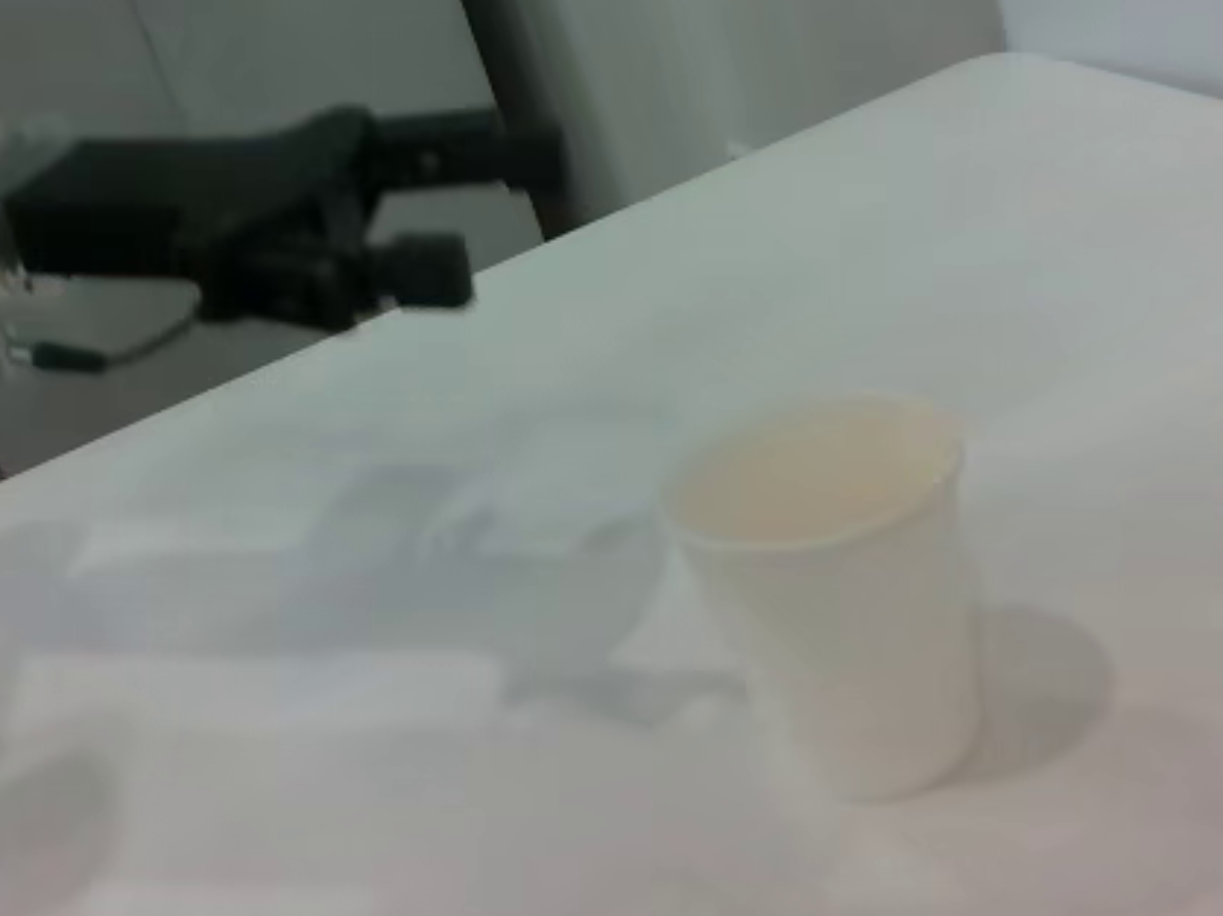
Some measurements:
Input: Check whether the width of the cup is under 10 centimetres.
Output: yes
